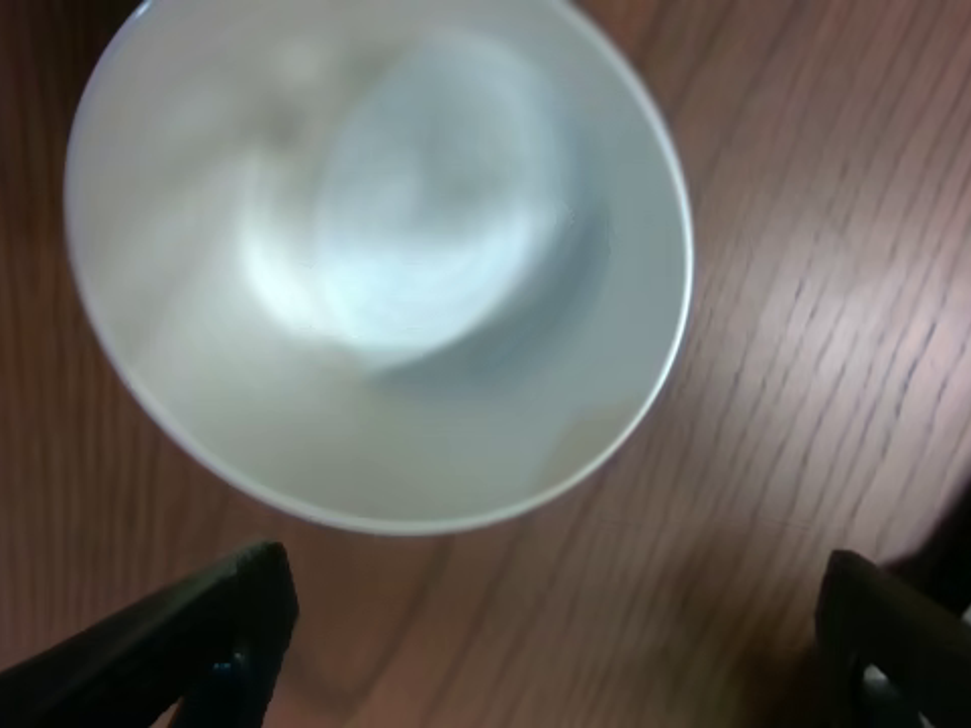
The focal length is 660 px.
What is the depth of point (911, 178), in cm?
16.1
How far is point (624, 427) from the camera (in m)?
0.143
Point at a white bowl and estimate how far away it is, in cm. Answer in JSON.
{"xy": [423, 447], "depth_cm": 16.9}
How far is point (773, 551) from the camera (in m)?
0.211
